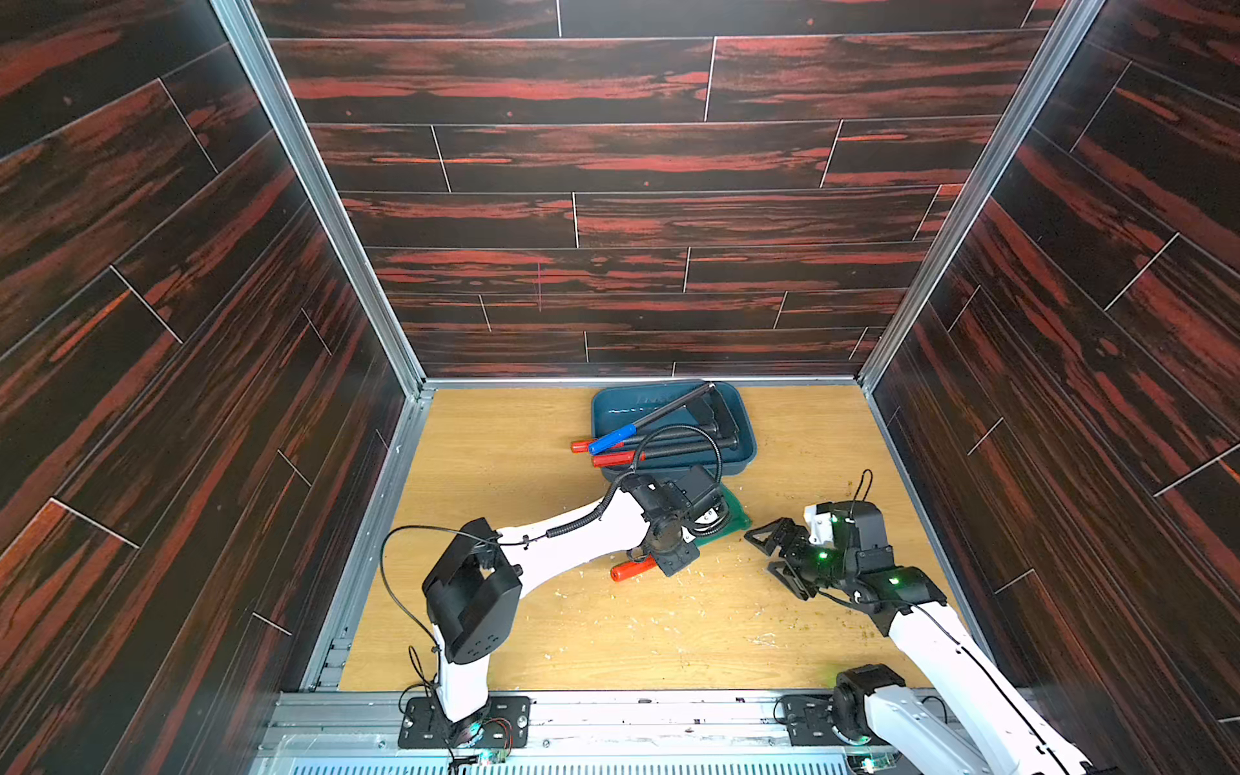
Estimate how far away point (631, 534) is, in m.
0.582
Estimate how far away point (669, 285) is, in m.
1.030
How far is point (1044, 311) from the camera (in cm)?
73.9
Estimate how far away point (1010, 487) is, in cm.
80.4
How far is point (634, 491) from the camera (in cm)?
60.2
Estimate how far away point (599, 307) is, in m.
1.077
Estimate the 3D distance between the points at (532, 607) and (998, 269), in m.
1.026
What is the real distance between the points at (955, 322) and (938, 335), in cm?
4.1
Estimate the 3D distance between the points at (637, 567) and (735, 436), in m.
0.435
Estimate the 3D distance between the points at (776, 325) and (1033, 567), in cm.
66.3
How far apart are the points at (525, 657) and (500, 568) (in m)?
0.417
